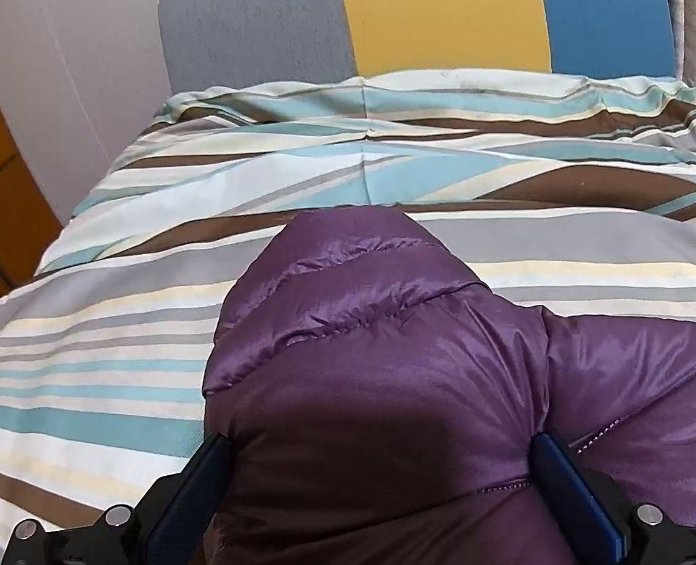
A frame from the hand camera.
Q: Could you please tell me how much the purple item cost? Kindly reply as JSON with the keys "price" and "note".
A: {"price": null, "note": "I'm sorry, but the price can't be told from the photo."}
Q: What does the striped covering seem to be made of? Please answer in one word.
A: Fabric
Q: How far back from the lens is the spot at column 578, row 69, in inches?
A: Approximately 22.6 inches.
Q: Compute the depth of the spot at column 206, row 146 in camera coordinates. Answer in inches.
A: About 19.4 inches.
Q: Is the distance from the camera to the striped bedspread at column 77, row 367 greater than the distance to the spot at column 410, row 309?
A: Yep
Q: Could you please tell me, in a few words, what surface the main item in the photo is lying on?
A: A bed with striped covers
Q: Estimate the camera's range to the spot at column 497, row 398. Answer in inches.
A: Maybe 3.8 inches.
